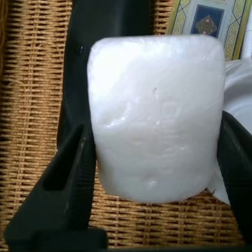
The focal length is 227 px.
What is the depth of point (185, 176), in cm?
11.0
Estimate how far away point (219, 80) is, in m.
0.098
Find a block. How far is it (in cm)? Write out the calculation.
Pixel: (156, 119)
Edges: (155, 35), (159, 202)
Apparent span = √((159 − 155)² + (202 − 35)²) = 167 px
True span ≈ 7.9 cm
Depth = focal length × true span ÷ apparent span = 227 × 7.9 ÷ 167 = 10.7 cm
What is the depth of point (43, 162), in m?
0.204
